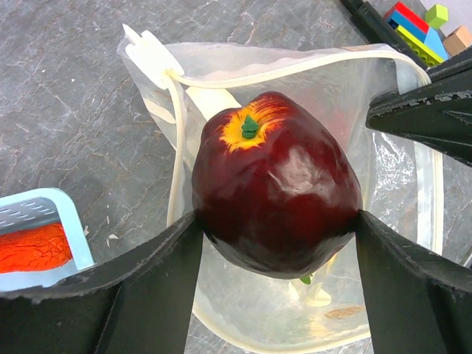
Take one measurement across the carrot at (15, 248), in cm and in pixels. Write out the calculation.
Real size ~ 3.2 cm
Endpoints: (12, 232), (20, 271)
Apparent size = sqrt((20 - 12)**2 + (271 - 232)**2) = 40 px
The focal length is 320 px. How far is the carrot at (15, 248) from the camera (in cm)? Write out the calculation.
Depth = focal length * real size / apparent size = 320 * 3.2 / 40 = 25.6 cm
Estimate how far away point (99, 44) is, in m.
0.337
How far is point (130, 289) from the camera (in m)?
0.074
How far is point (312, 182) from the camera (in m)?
0.117
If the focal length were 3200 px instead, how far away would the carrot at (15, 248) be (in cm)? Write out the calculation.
Depth = focal length * real size / apparent size = 3200 * 3.2 / 40 = 256.0 cm
